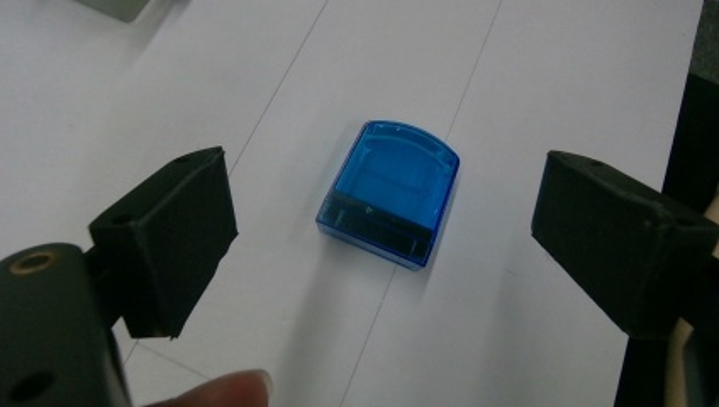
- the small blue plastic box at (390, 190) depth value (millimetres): 165
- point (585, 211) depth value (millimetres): 81
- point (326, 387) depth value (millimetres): 159
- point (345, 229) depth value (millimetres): 157
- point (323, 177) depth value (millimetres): 183
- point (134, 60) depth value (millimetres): 199
